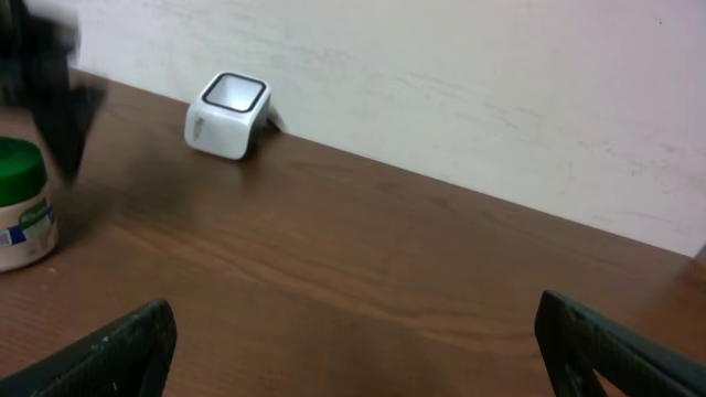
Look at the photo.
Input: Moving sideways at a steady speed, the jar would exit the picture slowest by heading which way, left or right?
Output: right
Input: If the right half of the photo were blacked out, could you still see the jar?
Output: yes
